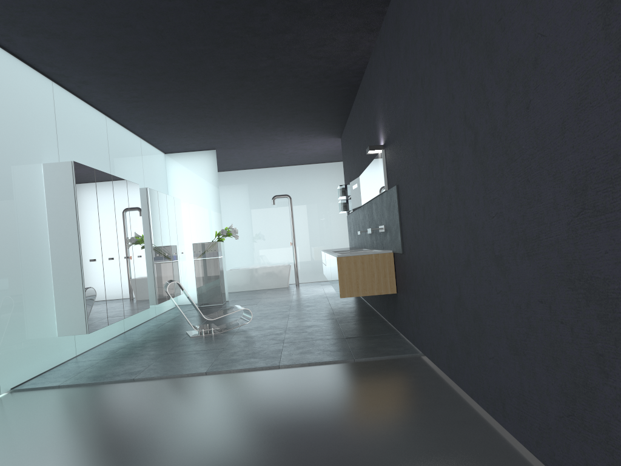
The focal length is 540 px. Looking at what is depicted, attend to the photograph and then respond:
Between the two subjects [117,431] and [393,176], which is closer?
[117,431]

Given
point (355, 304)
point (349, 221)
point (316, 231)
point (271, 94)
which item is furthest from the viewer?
point (316, 231)

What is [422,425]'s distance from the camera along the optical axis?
3630 millimetres

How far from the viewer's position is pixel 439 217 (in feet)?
14.8

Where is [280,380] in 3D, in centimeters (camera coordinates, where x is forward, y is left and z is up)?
(519, 29, -131)

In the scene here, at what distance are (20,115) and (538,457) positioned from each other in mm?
6426

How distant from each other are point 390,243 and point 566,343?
15.2 ft

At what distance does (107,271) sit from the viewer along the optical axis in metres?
7.67

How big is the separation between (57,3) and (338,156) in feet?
37.9

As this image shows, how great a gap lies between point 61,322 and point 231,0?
14.5ft

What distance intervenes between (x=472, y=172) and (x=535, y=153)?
953mm

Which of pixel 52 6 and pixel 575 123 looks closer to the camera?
pixel 575 123

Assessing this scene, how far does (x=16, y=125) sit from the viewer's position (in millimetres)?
6290

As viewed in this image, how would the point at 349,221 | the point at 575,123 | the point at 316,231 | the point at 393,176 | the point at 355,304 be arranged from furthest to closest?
1. the point at 316,231
2. the point at 349,221
3. the point at 355,304
4. the point at 393,176
5. the point at 575,123

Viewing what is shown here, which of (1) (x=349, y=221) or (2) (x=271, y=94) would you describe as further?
(1) (x=349, y=221)

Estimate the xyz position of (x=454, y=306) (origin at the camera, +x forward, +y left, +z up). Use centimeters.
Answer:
(429, -115, -49)

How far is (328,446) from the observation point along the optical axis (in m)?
3.41

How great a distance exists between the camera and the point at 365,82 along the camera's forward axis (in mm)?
8156

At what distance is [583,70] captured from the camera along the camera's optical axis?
213 cm

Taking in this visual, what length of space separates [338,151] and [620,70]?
1363 centimetres

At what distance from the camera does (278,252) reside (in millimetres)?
17187

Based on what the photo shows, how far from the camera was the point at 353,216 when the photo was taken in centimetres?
1172

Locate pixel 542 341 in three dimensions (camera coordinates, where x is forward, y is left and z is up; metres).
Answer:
(2.72, -1.17, -0.49)
